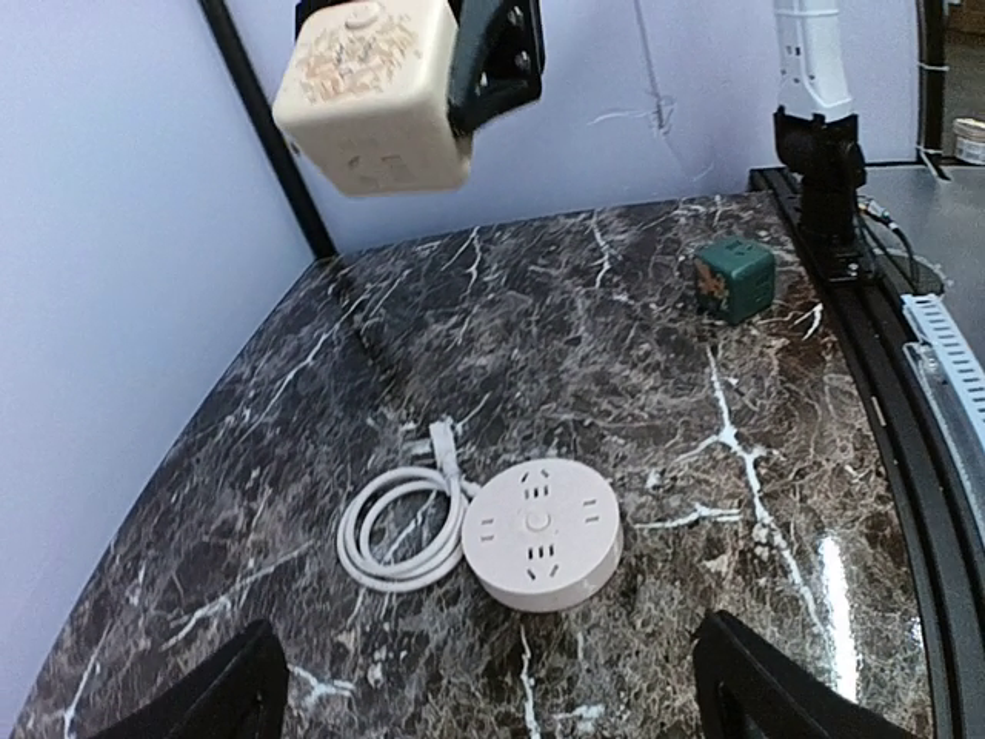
Query: In which direction, rightward or leftward from the camera, would a sideways sweep of the cream cube socket @ <360, 103> bring it into contact with the dark green cube plug @ <733, 268>?
Result: Rightward
Query: Of the statements the dark green cube plug @ <733, 268> is nearer or the cream cube socket @ <360, 103> is nearer, regarding closeness to the lens, which one holds?
Result: The cream cube socket is nearer
Query: If you reflected this image in a mirror held along its side edge, would the reflection show the cream cube socket @ <360, 103> to the left or right of the dark green cube plug @ <733, 268>?
Result: Right
